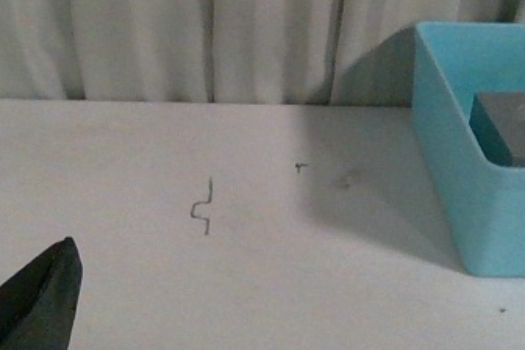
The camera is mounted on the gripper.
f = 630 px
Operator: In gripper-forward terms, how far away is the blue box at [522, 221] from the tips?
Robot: 24.4 centimetres ahead.
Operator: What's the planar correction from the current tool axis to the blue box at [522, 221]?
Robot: The gripper should go 16.3 centimetres to the right and 19.6 centimetres down.
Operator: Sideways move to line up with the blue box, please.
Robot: Should be 16.3 centimetres to the right.
